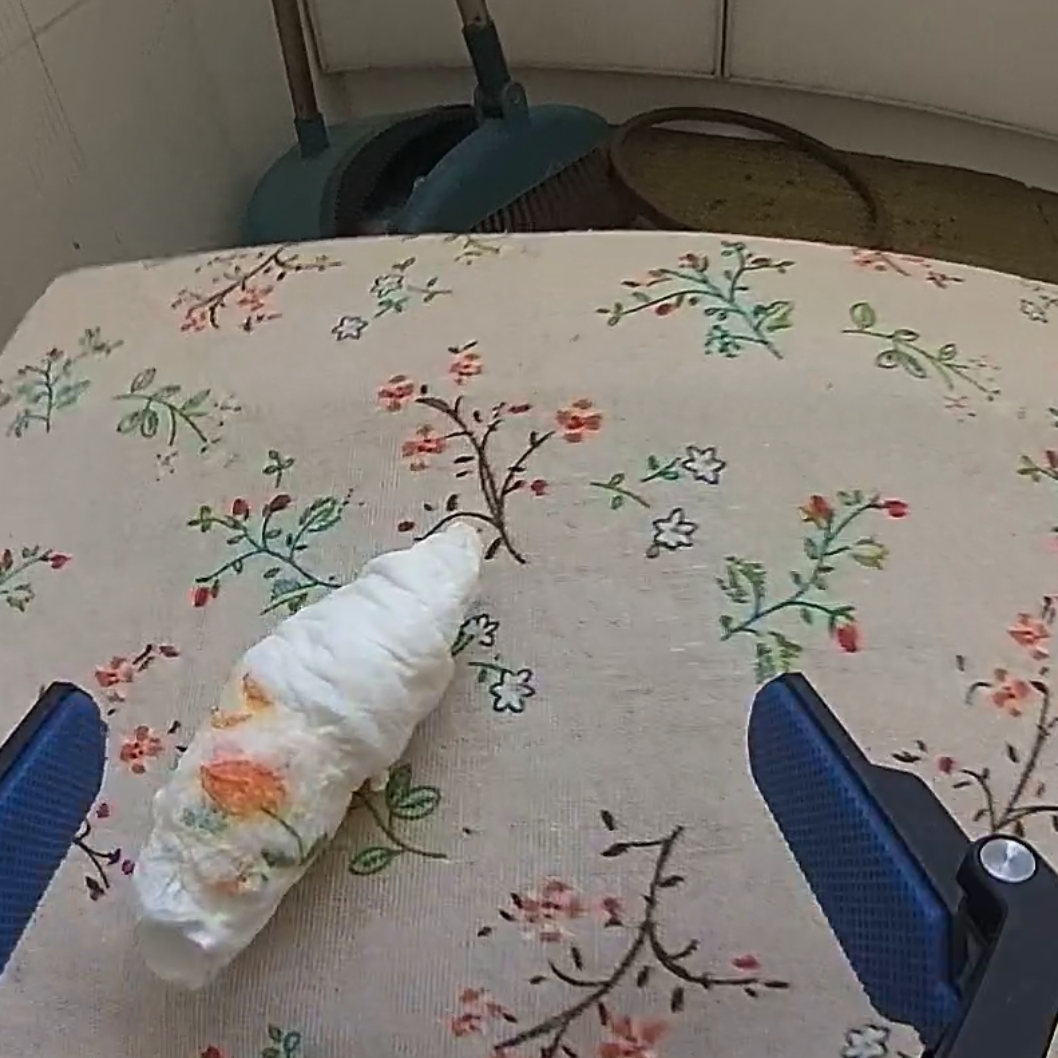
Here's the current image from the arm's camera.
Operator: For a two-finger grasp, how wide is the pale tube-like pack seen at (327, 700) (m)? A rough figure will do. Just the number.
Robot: 0.03
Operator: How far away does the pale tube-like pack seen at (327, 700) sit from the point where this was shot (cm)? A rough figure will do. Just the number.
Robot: 13
